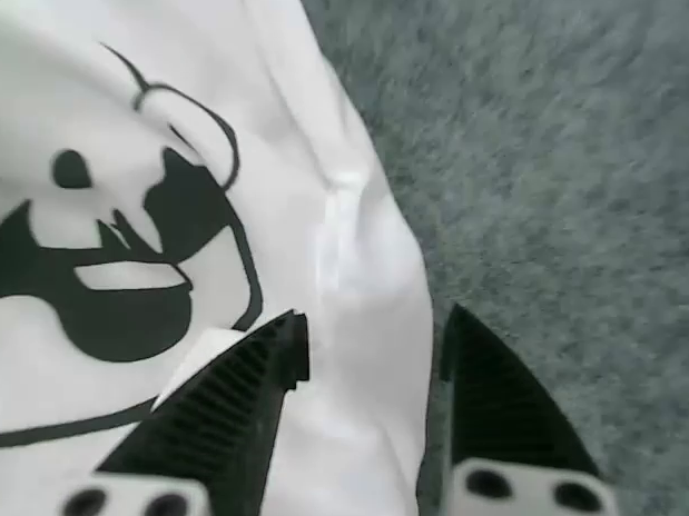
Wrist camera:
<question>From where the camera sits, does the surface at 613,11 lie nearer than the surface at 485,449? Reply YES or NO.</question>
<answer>NO</answer>
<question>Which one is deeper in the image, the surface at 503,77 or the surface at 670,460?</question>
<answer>the surface at 670,460</answer>
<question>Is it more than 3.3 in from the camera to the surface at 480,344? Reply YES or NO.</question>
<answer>YES</answer>
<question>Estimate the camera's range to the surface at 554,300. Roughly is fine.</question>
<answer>approximately 6 in</answer>
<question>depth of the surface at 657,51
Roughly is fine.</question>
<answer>approximately 6 in</answer>
